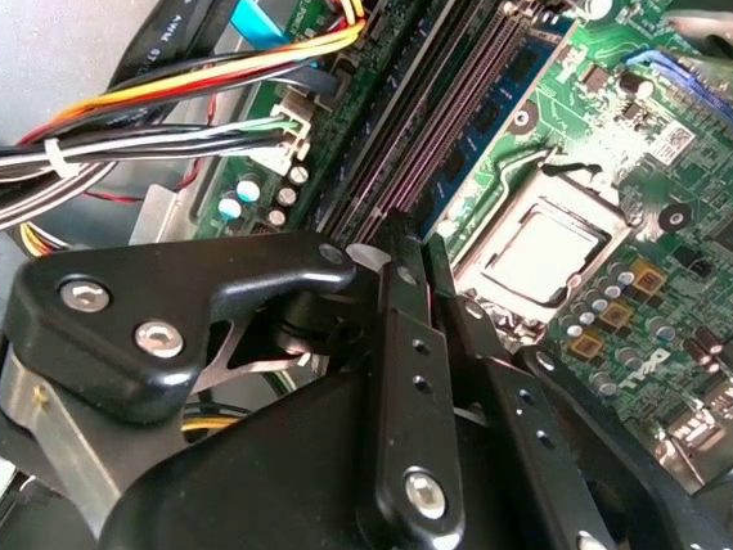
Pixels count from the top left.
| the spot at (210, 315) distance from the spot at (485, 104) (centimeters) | 12 |
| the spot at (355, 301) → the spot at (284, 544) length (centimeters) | 6 |
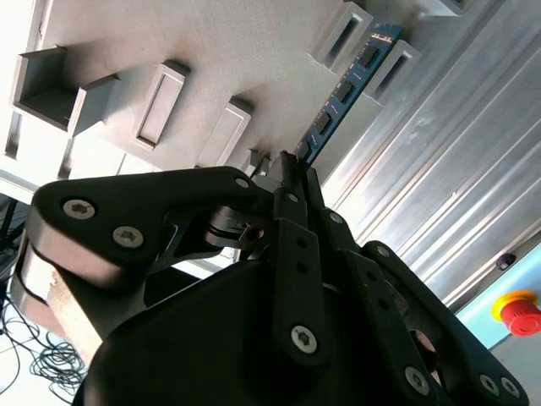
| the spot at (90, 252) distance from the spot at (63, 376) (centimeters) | 195 |
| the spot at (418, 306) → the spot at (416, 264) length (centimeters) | 22 |
